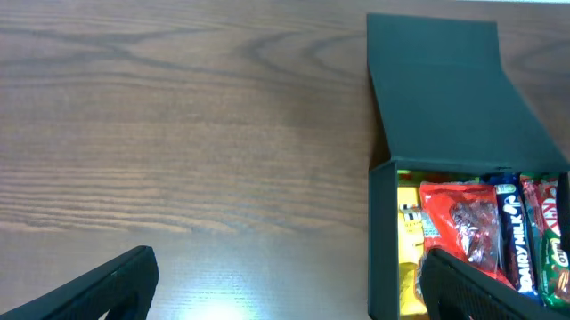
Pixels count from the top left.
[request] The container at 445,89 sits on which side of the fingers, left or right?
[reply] Right
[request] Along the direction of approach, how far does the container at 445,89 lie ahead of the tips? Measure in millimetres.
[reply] 318 mm
